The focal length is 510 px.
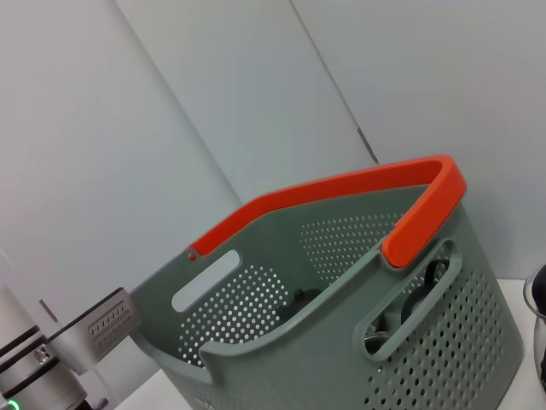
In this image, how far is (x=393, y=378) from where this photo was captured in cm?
36.4

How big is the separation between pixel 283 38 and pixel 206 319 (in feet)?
1.14

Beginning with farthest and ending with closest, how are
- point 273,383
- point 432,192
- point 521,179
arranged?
point 521,179, point 432,192, point 273,383

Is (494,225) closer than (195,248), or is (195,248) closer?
(494,225)

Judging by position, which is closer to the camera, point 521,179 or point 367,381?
point 367,381

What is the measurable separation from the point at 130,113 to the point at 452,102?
0.56 m

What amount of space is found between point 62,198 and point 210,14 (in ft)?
1.21

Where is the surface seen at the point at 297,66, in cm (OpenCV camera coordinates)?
(2.3, -16.4, 60.4)

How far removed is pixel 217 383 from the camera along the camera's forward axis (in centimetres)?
38.5

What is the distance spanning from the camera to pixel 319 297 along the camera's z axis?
0.33 meters

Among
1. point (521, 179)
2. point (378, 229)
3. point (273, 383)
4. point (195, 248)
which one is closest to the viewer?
point (273, 383)

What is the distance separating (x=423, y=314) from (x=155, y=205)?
1.989ft

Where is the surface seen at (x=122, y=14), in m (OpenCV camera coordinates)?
(-0.249, -0.307, 0.834)

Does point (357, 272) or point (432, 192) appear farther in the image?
point (432, 192)

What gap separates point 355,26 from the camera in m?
0.51

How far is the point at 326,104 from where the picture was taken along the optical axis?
23.88 inches

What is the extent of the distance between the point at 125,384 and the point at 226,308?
12.82 inches

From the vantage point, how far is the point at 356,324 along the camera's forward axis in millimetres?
343

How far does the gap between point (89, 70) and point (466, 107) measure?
59.7 cm

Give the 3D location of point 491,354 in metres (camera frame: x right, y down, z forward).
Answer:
(0.175, 0.120, 0.428)

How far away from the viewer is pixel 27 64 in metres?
0.78

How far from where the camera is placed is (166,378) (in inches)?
31.14

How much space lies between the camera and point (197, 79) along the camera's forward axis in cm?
78.5
